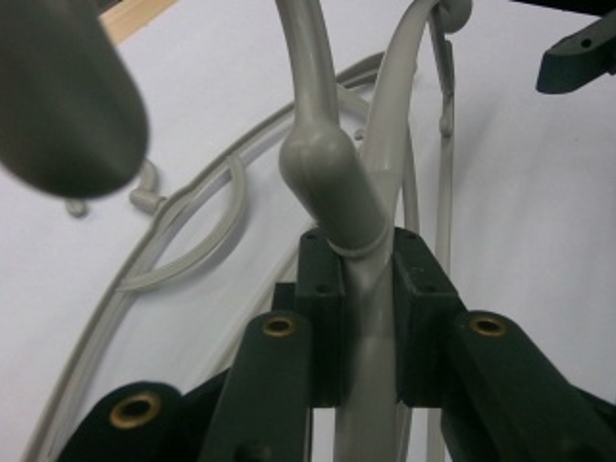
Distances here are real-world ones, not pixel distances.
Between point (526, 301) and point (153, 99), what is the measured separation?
331 mm

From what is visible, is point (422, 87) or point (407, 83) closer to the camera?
point (407, 83)

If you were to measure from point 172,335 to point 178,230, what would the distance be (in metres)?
0.07

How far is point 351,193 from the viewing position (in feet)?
0.26

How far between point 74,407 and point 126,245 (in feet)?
0.33

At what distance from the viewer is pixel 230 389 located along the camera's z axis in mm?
57

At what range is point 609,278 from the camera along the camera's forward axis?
0.800ft

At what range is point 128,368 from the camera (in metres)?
0.23

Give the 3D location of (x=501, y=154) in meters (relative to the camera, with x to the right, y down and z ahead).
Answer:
(0.144, -0.057, 0.306)

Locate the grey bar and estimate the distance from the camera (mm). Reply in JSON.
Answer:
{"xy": [368, 326], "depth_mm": 84}

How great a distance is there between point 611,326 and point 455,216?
4.26 inches

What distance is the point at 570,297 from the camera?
239 mm

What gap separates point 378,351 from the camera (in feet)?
0.27

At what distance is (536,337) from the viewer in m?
0.23

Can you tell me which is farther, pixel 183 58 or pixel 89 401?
pixel 183 58

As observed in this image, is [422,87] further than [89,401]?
Yes

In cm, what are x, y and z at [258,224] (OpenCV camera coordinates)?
(-3.3, -0.5, 28.3)

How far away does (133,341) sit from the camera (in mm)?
241
